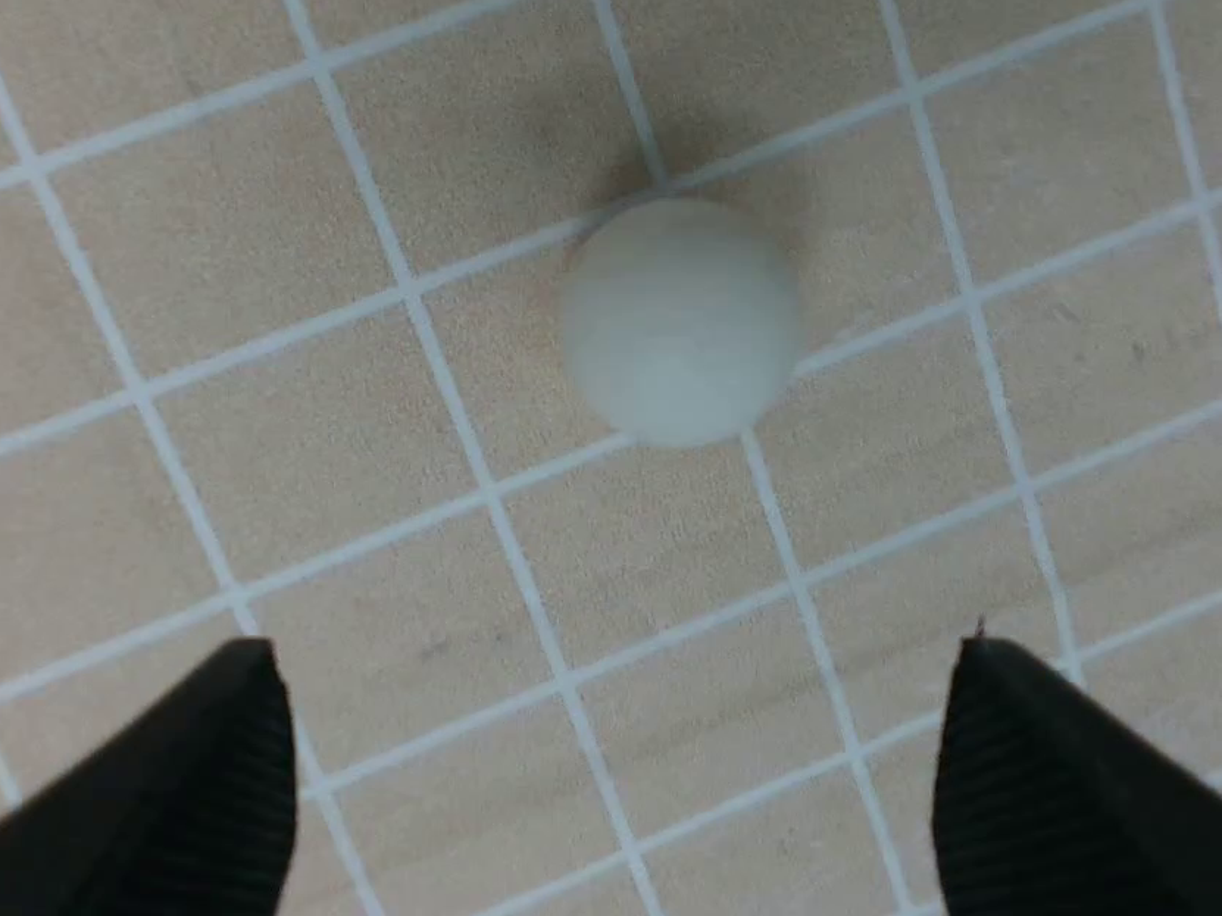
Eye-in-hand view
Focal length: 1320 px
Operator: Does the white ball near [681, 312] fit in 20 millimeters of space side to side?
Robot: no
